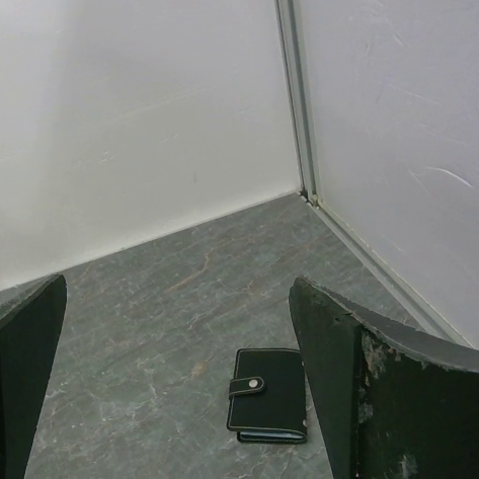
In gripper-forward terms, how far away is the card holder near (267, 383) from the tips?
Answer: roughly 69 millimeters
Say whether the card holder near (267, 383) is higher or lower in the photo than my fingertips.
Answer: lower
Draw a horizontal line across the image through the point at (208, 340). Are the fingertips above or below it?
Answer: above
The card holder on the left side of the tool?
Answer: no
